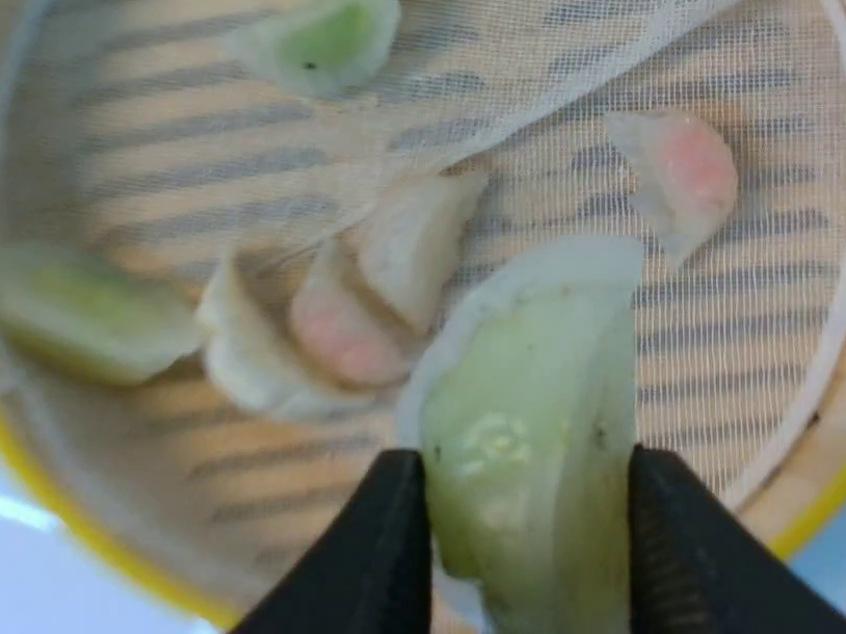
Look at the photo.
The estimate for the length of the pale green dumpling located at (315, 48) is four centimetres.
